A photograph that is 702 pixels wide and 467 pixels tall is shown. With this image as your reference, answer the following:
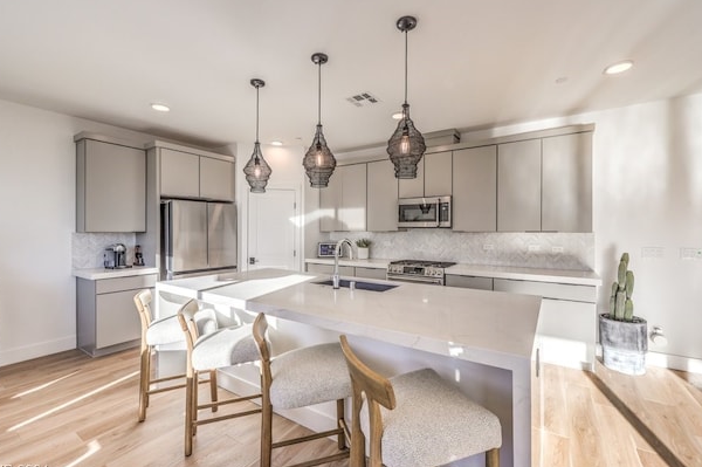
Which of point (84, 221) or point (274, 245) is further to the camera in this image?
point (274, 245)

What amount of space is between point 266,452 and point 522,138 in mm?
3595

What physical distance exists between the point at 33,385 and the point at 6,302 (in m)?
1.06

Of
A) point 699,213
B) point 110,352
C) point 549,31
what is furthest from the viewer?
point 110,352

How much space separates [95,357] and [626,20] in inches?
206

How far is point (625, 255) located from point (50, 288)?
5.82 m

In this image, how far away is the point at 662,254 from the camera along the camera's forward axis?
3.07 metres

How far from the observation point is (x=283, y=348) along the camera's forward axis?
2235 mm

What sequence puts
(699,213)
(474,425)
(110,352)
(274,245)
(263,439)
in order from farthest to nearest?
(274,245) → (110,352) → (699,213) → (263,439) → (474,425)

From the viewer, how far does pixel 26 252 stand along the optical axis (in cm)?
341

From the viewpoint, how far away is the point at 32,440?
208 centimetres

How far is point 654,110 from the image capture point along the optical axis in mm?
3088

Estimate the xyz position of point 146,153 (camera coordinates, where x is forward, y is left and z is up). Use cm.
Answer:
(406, 251, 98)

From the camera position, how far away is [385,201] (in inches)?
173

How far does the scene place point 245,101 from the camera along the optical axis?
320cm

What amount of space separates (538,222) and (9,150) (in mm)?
5444

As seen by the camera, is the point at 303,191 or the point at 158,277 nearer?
the point at 158,277

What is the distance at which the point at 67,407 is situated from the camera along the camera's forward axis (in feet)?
8.07

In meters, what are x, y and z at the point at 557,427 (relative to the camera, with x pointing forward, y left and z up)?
(2.14, -1.38, -1.30)

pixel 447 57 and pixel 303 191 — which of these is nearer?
pixel 447 57

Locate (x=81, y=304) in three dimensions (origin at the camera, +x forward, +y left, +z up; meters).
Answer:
(3.65, 2.98, -0.79)

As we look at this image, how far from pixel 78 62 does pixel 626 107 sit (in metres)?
4.85

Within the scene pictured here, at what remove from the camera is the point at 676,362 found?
2.97m
